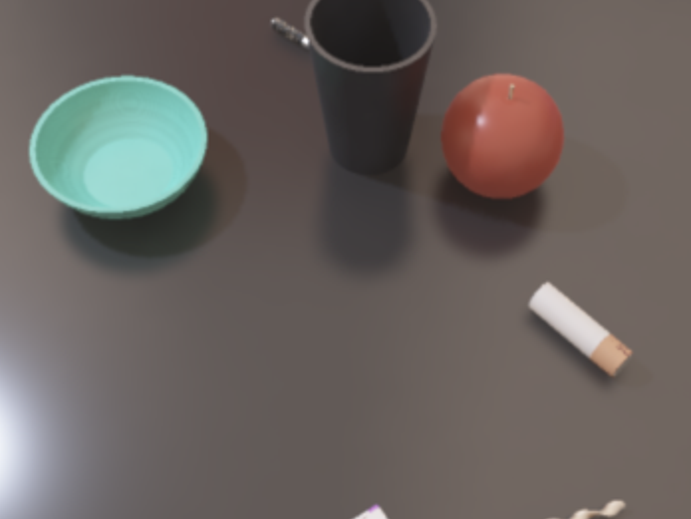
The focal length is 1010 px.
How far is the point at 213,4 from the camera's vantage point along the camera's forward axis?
2.433ft

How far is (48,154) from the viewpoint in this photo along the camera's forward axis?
64.0 cm

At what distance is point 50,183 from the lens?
62.2 centimetres

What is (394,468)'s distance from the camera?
1.801 feet

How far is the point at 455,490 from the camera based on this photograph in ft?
1.777

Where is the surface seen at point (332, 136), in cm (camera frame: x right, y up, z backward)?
(-0.7, 7.6, -63.9)

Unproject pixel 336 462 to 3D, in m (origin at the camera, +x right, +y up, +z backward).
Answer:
(-0.005, -0.111, -0.551)

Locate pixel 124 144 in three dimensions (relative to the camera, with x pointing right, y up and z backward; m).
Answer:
(-0.141, 0.073, -0.668)

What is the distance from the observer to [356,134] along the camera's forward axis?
61.9 centimetres

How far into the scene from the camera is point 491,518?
53.3 cm

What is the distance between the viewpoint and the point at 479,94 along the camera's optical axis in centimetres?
60.7

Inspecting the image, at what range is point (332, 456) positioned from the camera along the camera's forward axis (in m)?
0.553
